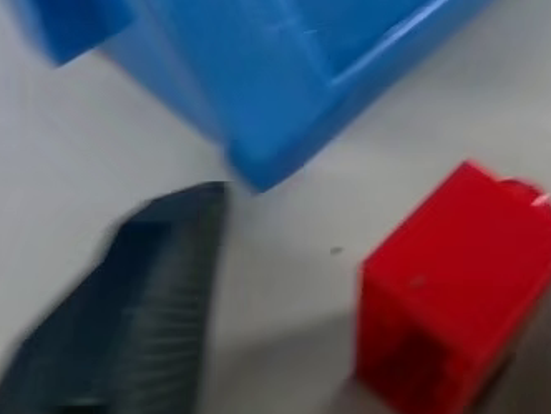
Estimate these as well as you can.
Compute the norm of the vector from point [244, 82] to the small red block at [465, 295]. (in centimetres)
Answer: 3.7 cm
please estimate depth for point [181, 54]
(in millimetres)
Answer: 80 mm
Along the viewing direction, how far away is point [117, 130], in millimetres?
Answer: 127 mm
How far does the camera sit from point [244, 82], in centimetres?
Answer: 8.3 cm
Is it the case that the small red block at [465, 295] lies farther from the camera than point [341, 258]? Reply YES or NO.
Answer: NO
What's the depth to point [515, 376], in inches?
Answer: 3.6 in
